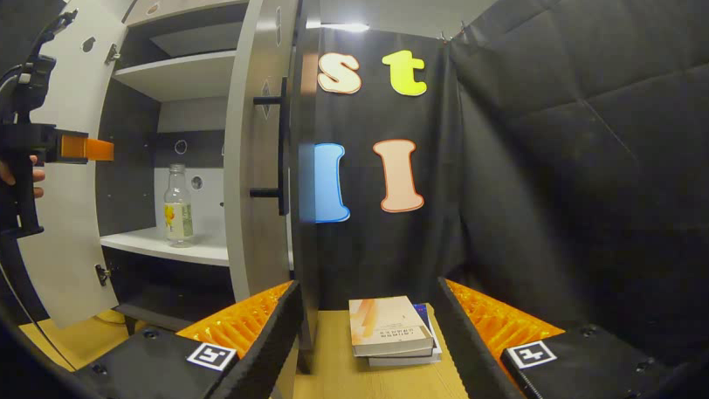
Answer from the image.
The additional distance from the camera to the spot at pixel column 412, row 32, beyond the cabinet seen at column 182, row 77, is seven hundred sixteen millimetres.
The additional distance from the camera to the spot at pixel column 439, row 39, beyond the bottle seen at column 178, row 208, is six hundred twenty-five millimetres.
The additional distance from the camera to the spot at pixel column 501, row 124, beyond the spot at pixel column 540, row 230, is one hundred forty-eight millimetres.
